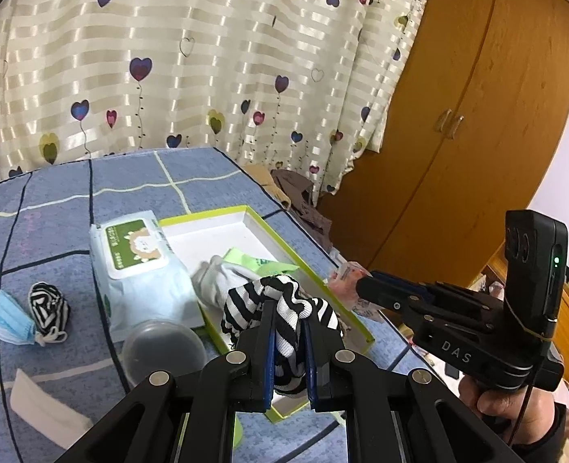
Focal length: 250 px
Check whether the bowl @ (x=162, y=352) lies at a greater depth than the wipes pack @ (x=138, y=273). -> nope
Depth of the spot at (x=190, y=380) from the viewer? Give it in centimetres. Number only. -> 7
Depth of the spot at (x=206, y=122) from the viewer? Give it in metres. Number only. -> 0.67
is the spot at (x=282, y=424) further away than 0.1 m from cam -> yep
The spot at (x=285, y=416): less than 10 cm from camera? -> nope
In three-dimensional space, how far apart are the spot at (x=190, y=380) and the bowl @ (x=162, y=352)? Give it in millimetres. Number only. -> 125
